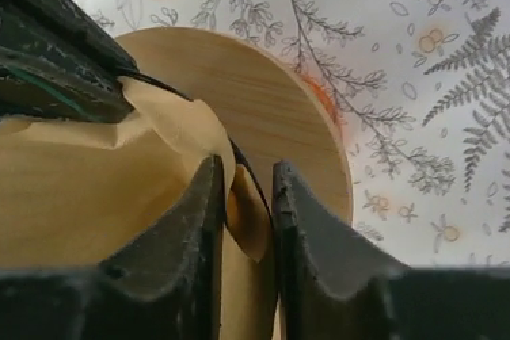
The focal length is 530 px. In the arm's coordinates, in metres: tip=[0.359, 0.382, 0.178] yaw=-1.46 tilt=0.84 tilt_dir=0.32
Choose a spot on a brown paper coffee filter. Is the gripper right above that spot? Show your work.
Brown paper coffee filter: pixel (31, 195)
Going straight down, the gripper lands at: (261, 161)
Error right in the image ≈ -0.054 m
Error up in the image ≈ -0.003 m
Image right, in the arm's axes = (cos(yaw), sin(yaw)) = (cos(-1.46), sin(-1.46)) = (0.111, -0.994)
Image up, in the arm's axes = (-sin(yaw), cos(yaw)) = (0.994, 0.111)
Move = error right × image right + error up × image up = -0.054 × (0.111, -0.994) + (-0.003) × (0.994, 0.111) = (-0.009, 0.053) m
Goal = tip + move = (0.359, 0.382) + (-0.009, 0.053) = (0.350, 0.435) m
Distance to move = √((-0.009)² + 0.053²) = 0.054 m
Lined up (within 0.02 m)? 0.054 ≥ 0.02, so no
